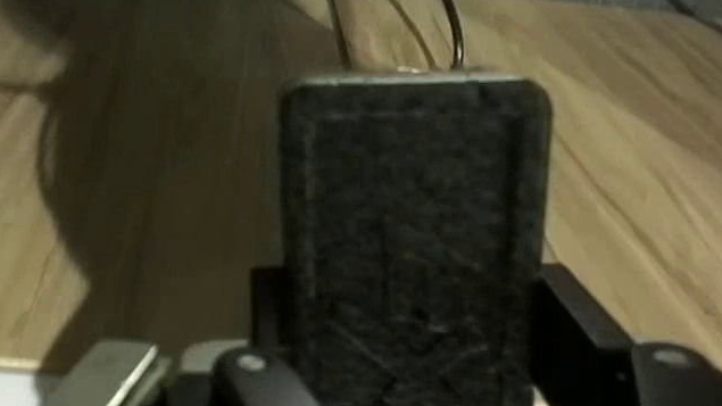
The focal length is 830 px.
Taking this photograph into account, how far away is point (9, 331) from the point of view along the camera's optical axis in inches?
19.33

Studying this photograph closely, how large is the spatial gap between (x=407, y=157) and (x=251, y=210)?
19.49 inches

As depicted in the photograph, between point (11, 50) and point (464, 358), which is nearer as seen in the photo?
point (464, 358)

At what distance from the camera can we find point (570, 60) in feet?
3.628

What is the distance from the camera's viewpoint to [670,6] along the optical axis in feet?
4.462

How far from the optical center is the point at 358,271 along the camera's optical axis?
17.7cm

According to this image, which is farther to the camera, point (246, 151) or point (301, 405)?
point (246, 151)

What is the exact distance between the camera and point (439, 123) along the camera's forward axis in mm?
181

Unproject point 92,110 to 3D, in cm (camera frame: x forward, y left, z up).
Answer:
(77.1, 25.4, 8.8)

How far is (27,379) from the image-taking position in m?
0.465

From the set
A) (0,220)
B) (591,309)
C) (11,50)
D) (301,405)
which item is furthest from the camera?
(11,50)

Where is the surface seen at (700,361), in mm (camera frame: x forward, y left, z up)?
(132, -51, -24)

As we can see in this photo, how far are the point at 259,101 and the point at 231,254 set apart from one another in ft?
0.926

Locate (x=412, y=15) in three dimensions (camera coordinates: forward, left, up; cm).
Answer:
(116.9, -6.7, 25.7)

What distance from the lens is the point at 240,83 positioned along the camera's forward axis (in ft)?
2.899

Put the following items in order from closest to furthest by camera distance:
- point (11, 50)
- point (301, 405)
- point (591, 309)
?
point (301, 405) < point (591, 309) < point (11, 50)

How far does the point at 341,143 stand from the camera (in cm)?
17.9

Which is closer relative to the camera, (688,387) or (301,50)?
(688,387)

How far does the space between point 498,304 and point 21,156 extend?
59.4 cm

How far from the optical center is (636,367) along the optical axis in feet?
0.421

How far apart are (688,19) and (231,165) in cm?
91.2

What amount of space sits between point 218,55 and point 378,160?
792 millimetres

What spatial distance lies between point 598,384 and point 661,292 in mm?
563
